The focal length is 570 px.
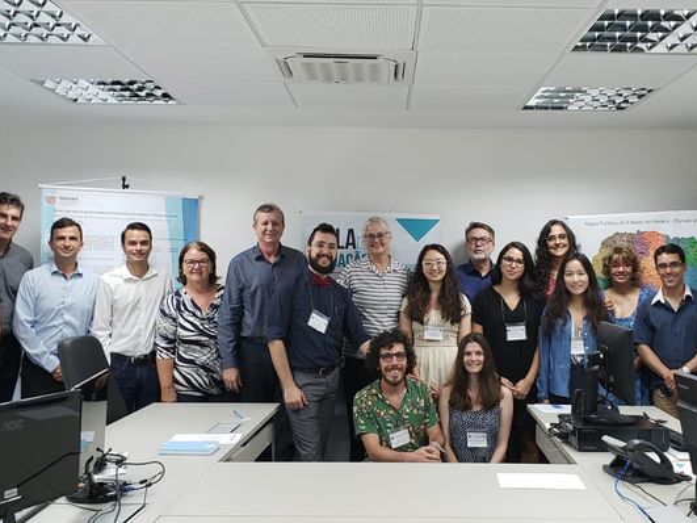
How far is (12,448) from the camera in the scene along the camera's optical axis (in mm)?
1591

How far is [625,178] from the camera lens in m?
4.62

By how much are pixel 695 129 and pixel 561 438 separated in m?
3.37

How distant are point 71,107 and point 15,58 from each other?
1.03 meters

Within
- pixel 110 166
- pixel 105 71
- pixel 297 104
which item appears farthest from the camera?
pixel 110 166

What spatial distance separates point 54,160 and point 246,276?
7.55 feet

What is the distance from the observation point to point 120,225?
14.7ft

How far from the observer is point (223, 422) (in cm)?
286

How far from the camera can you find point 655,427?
2.37m

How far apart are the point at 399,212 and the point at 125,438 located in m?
2.80

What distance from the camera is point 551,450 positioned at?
2633 millimetres

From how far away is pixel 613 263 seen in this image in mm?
3899

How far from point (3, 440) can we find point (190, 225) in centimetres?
324

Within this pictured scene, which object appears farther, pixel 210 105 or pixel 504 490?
pixel 210 105

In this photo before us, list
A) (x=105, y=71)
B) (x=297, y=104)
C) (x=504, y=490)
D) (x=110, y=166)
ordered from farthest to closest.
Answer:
(x=110, y=166) → (x=297, y=104) → (x=105, y=71) → (x=504, y=490)

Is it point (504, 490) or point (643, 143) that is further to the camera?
point (643, 143)

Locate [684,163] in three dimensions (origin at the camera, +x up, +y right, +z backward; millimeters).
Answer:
(821, 2821, -4581)

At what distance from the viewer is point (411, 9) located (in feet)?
8.11

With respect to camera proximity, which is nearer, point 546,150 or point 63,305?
point 63,305

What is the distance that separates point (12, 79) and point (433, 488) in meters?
3.56

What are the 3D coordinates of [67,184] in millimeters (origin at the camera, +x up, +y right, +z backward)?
(625, -2272, -4815)

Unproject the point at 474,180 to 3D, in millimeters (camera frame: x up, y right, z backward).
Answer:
(677, 1062, -4708)

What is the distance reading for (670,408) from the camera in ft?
11.4
